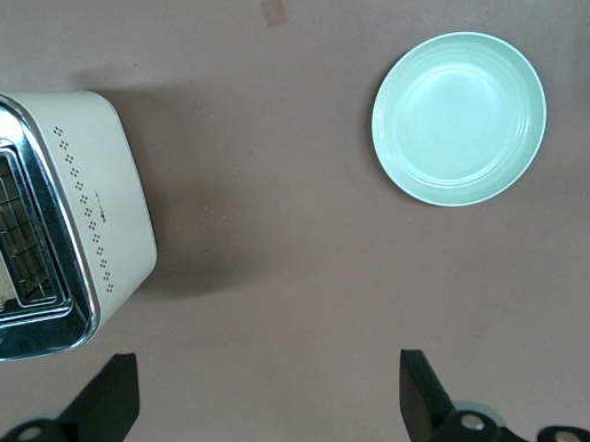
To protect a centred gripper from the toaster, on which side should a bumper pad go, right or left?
Left
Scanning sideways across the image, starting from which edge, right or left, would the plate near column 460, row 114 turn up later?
Left
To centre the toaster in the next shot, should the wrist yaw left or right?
Left
